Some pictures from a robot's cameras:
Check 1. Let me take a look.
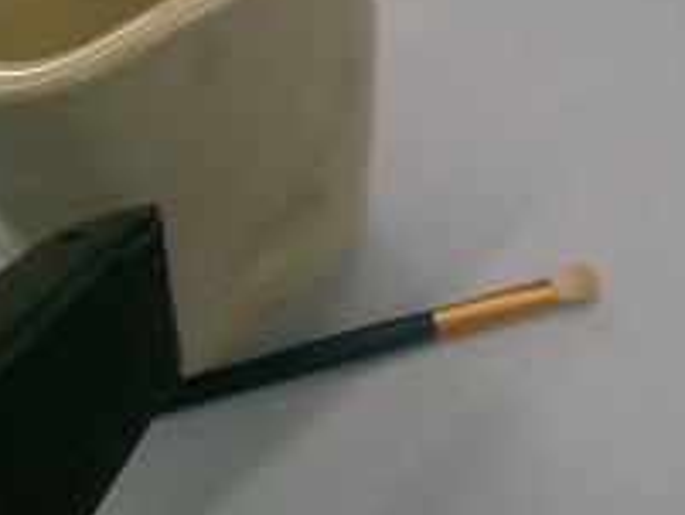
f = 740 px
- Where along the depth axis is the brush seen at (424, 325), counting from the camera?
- 20.2 centimetres
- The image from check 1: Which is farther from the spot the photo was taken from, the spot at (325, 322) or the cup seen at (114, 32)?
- the spot at (325, 322)
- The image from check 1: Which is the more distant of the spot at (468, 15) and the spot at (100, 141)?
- the spot at (468, 15)
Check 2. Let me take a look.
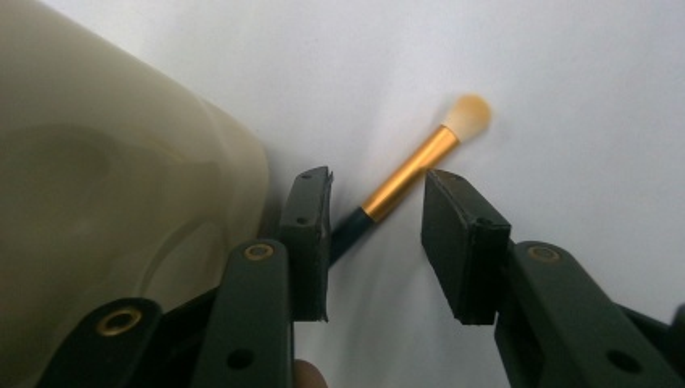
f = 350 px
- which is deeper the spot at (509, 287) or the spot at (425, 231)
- the spot at (425, 231)
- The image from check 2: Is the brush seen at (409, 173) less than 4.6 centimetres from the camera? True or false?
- false
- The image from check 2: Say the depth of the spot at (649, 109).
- 10.4 centimetres
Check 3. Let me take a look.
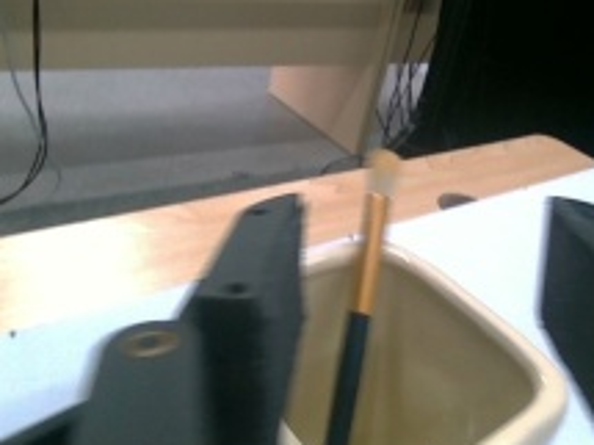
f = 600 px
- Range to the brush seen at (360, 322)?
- 18.8 centimetres
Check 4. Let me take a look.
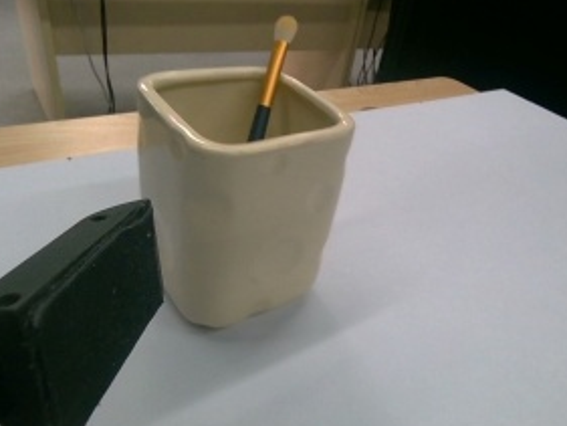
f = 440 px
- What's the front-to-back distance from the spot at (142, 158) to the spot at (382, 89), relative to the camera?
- 39.7 centimetres
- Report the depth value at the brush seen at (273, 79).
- 23.5 centimetres
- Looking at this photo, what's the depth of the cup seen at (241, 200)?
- 17.8 centimetres
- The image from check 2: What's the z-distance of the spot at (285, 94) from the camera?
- 12.6 centimetres
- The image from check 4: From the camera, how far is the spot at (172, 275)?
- 22.1 centimetres
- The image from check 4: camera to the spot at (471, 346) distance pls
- 24.3 centimetres
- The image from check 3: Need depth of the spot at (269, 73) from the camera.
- 258.3 centimetres
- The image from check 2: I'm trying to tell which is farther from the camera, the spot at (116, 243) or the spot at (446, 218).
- the spot at (446, 218)
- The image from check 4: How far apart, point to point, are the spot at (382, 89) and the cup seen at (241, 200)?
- 49.6 centimetres
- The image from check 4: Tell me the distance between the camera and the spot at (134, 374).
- 21.0 centimetres
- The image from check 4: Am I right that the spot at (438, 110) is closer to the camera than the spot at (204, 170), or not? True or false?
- false
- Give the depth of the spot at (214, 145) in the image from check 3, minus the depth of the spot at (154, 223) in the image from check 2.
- 193.7 centimetres
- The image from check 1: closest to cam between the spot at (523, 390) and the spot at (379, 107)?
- the spot at (523, 390)
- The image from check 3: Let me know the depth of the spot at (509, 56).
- 139.0 centimetres
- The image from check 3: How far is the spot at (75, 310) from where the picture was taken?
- 32.8 centimetres
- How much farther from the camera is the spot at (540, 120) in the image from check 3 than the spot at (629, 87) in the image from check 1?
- 108.7 centimetres
